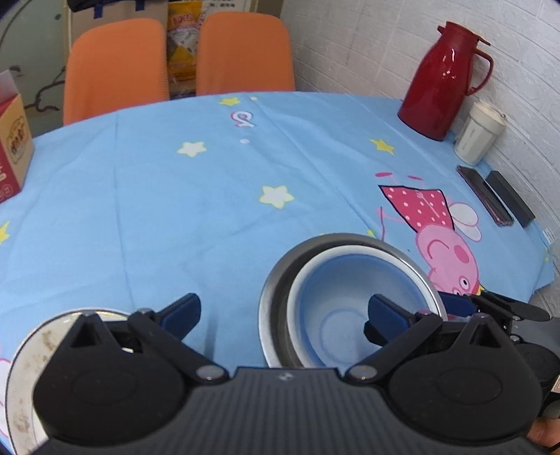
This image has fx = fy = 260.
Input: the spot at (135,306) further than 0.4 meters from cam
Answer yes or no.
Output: No.
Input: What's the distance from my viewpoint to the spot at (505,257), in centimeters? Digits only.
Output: 30.8
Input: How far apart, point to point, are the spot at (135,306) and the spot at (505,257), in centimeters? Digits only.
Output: 48.4
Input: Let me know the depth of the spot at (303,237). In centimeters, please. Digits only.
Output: 25.3
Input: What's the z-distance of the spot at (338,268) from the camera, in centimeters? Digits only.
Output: 19.2
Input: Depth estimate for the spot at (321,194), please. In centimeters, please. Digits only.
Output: 29.9
